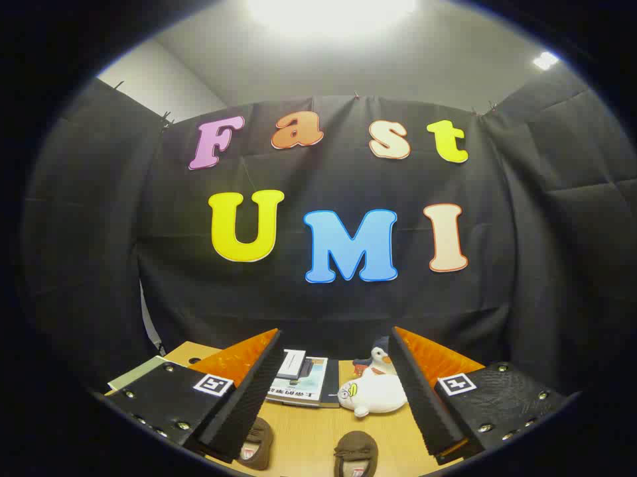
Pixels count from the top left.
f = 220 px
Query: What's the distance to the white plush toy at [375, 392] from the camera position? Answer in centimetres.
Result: I'd say 37.4 centimeters.
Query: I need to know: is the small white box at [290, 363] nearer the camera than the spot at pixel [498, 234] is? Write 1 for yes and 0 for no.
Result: 1
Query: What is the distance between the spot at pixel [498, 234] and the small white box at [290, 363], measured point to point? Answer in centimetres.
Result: approx 97.2 centimeters
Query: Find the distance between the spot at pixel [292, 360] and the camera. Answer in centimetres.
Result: 55.3 centimeters from the camera.
